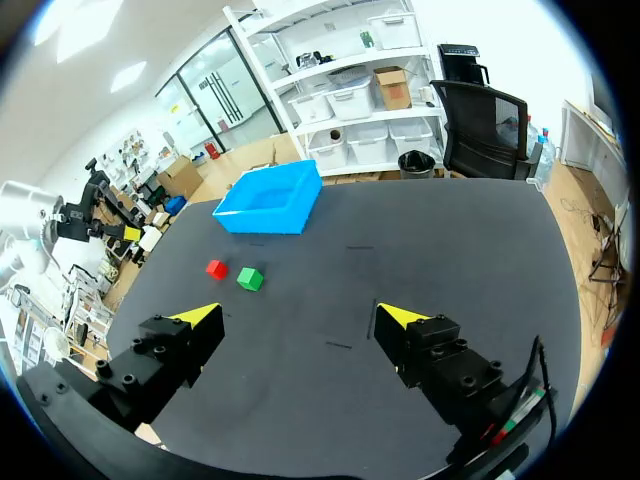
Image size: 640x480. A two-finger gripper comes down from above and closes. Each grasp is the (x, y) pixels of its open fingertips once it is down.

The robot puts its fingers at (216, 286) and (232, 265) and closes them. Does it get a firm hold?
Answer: No

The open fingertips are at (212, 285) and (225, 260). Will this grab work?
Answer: Yes

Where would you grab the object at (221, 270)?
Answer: [[211, 281], [227, 261]]

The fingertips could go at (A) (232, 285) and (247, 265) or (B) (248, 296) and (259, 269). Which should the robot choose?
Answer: B

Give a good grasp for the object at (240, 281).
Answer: [[246, 293], [261, 270]]

